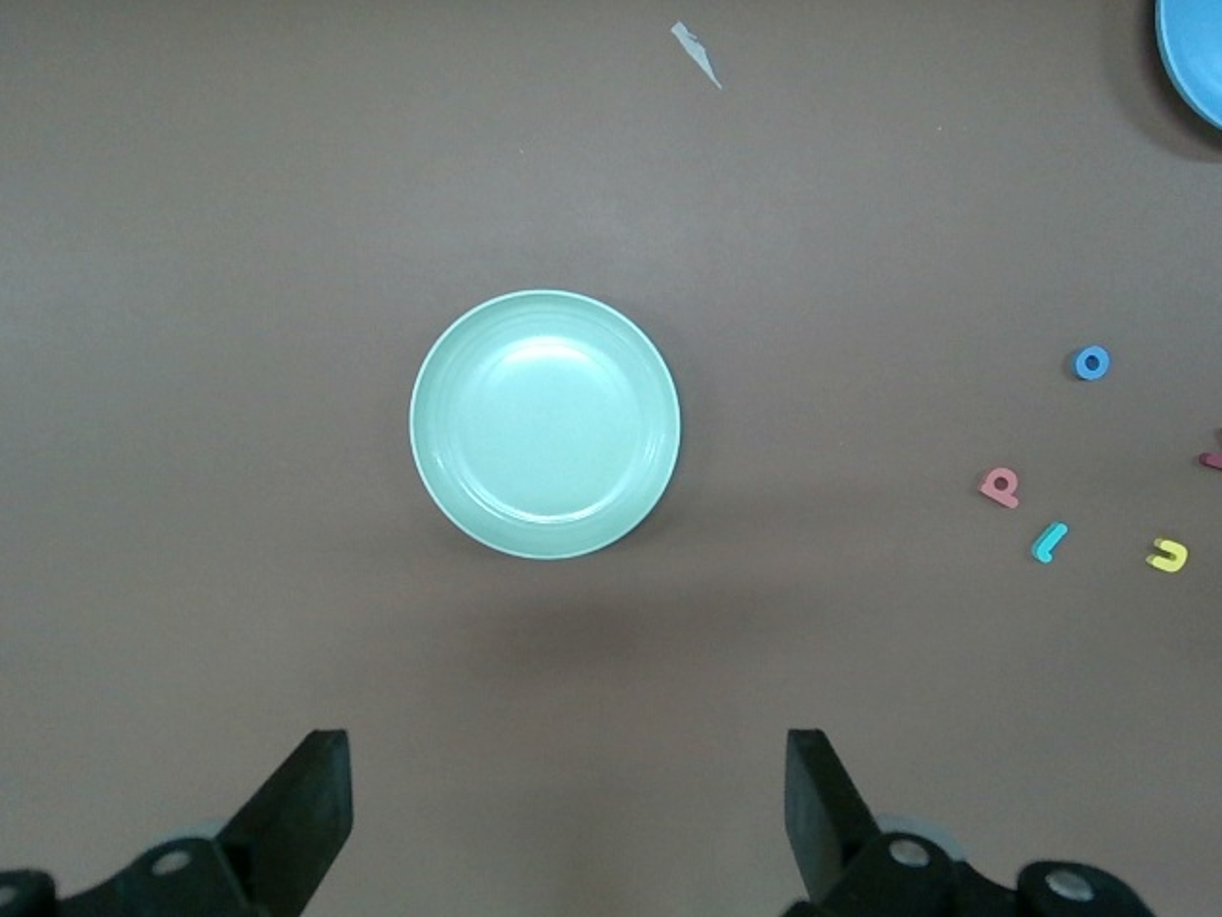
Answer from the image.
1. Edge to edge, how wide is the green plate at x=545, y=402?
196 millimeters
